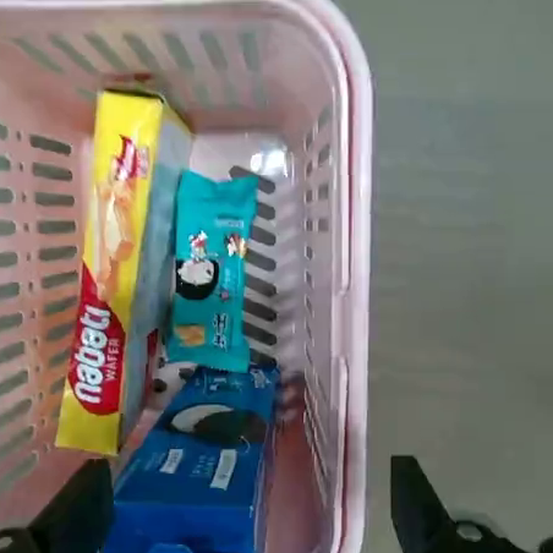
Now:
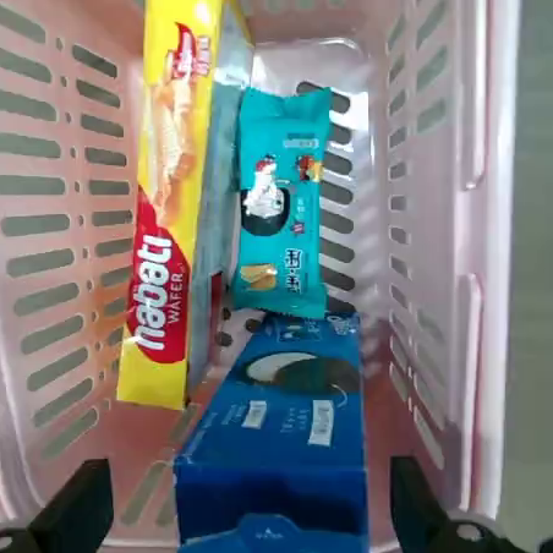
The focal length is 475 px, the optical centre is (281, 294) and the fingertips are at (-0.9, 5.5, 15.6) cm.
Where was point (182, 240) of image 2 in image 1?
[120, 312]
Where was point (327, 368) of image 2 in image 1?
[239, 420]
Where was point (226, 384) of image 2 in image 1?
[153, 432]
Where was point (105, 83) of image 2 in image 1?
[59, 162]
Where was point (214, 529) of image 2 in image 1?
out of view
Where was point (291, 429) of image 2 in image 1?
[198, 474]
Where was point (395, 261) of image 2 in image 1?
[307, 326]
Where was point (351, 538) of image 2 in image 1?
out of view
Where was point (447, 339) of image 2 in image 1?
[328, 404]
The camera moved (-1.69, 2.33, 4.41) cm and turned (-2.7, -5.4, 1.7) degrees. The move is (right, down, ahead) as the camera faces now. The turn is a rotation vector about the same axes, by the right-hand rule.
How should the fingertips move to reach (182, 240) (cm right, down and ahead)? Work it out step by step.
Same point in image 1: (120, 312)
Lens distortion: small
Corrected for the turn = (120, 312) rotated by (2.7, 5.4, -1.7) degrees = (169, 293)
Shift in y = 293 - 240 = 53 px
Pixels from centre = 293 - 294 = -1 px
Depth = (focal length * move down - pixels from centre * move ahead) / shift = (475 * 2.33 - (-1) * 4.41) / 53 = (1106.75 - (-4.41)) / 53 = 1111.16 / 53 = 21.0 cm
Right of the camera = (x - centre x) * depth / focal length = (182 - 281) * 21.0 / 475 = -4.4 cm
Down from the camera = (y - centre y) * depth / focal length = (240 - 294) * 21.0 / 475 = -2.4 cm
Offset = (right, down, depth) - fingertips = (-4.4, -2.4, 21.0) - (-0.9, 5.5, 15.6) = (-3.5, -7.9, 5.4) cm
Between the fingers? no
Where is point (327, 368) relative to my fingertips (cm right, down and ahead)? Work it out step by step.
Same point in image 1: (239, 420)
Lens distortion: small
Corrected for the turn = (239, 420) rotated by (2.7, 5.4, -1.7) degrees = (287, 396)
Shift in x = 287 - 327 = -40 px
Pixels from centre = 287 - 281 = 6 px
Depth = (focal length * move right - pixels from centre * move ahead) / shift = (475 * (-1.69) - 6 * 4.41) / (-40) = (-802.75 - 26.46) / (-40) = -829.21 / (-40) = 20.7 cm
Right of the camera = (x - centre x) * depth / focal length = (327 - 281) * 20.7 / 475 = 2.0 cm
Down from the camera = (y - centre y) * depth / focal length = (368 - 294) * 20.7 / 475 = 3.2 cm
Offset = (right, down, depth) - fingertips = (2.0, 3.2, 20.7) - (-0.9, 5.5, 15.6) = (2.9, -2.3, 5.1) cm
Between the fingers? no
